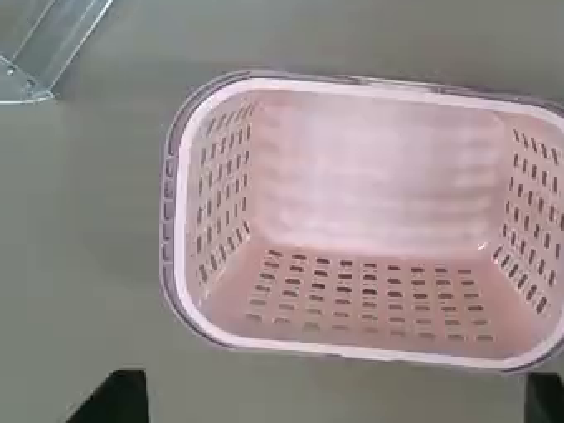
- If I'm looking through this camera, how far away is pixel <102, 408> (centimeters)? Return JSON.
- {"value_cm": 13}
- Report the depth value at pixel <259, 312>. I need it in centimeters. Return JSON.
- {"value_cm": 51}
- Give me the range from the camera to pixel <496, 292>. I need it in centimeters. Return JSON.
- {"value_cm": 53}
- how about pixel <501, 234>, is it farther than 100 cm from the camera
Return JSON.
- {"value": false}
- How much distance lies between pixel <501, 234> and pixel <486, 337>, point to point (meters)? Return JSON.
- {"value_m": 0.13}
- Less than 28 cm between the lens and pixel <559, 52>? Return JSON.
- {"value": false}
